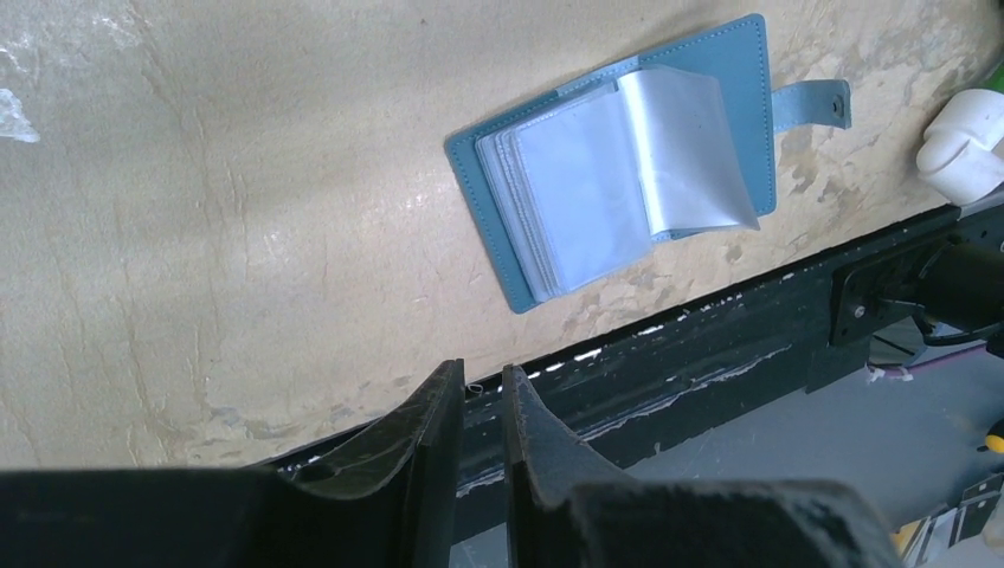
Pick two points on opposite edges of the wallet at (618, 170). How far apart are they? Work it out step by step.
Real size ≈ 17.6 cm
Endpoints: (476, 223), (848, 85)
Apparent size = sqrt((848 - 476)^2 + (223 - 85)^2) = 397 px
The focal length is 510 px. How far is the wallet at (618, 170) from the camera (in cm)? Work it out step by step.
Distance = focal length * real size / apparent size = 510 * 17.6 / 397 = 22.6 cm
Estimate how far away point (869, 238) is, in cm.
37.5
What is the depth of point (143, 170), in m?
0.191
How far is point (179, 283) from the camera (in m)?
0.212
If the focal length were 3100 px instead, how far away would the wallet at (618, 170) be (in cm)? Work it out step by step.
Distance = focal length * real size / apparent size = 3100 * 17.6 / 397 = 137.4 cm
